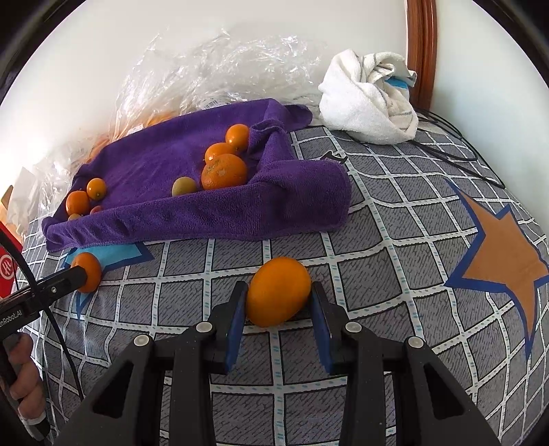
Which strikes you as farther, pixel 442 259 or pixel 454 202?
pixel 454 202

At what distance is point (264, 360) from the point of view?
10.3 cm

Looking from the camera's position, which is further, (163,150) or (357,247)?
(163,150)

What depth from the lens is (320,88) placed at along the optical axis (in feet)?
0.884

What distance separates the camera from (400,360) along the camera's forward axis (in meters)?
0.060

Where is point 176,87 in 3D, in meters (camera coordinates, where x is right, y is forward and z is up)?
(-0.201, 0.308, 0.288)

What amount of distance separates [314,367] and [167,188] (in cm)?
21.5

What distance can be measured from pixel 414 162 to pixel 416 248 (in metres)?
0.127

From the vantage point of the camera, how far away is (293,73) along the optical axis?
30.0 centimetres

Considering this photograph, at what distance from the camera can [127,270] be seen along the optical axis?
15.2 cm

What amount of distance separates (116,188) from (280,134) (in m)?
0.237

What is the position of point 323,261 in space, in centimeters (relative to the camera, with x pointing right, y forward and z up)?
(3.0, 13.6, -1.8)

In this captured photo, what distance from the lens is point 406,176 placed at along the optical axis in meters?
0.179

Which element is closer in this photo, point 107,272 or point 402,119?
point 107,272

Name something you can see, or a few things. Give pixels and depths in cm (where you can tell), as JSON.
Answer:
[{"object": "oval orange", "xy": [279, 292], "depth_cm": 10.1}, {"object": "towel", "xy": [192, 202], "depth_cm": 14.0}, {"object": "checkered bedspread", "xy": [377, 240], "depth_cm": 13.4}, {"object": "crumpled white cloth", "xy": [367, 100], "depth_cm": 18.1}, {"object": "tangerine", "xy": [89, 270]}]

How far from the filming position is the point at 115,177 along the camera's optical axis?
0.251 meters

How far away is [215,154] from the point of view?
0.628ft

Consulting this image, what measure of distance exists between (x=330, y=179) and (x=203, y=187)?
108mm
